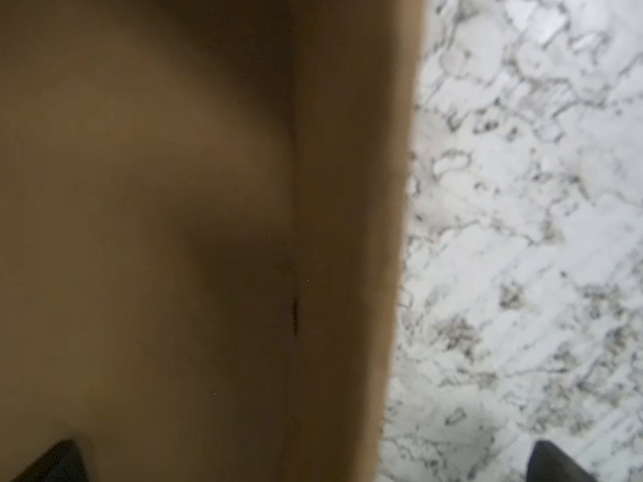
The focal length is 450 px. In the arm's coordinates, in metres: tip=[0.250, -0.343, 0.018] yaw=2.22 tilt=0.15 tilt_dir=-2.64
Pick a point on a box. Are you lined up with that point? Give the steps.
Box: at (29, 45)
Going straight down, the gripper lands at: (296, 439)
Offset right in the image: about -0.044 m
Offset up in the image: about 0.078 m
Image right, in the arm's axes = (cos(yaw), sin(yaw)) = (cos(2.22), sin(2.22)) = (-0.605, 0.797)
Image up, in the arm's axes = (-sin(yaw), cos(yaw)) = (-0.797, -0.605)
Move = offset right * image right + offset up * image up = -0.044 * (-0.605, 0.797) + 0.078 * (-0.797, -0.605) = (-0.036, -0.082) m
Target = tip + move = (0.250, -0.343) + (-0.036, -0.082) = (0.214, -0.425) m
Distance to move = sqrt((-0.036)^2 + (-0.082)^2) = 0.090 m
Lined up (within 0.02 m)? 0.090 >= 0.02, so no
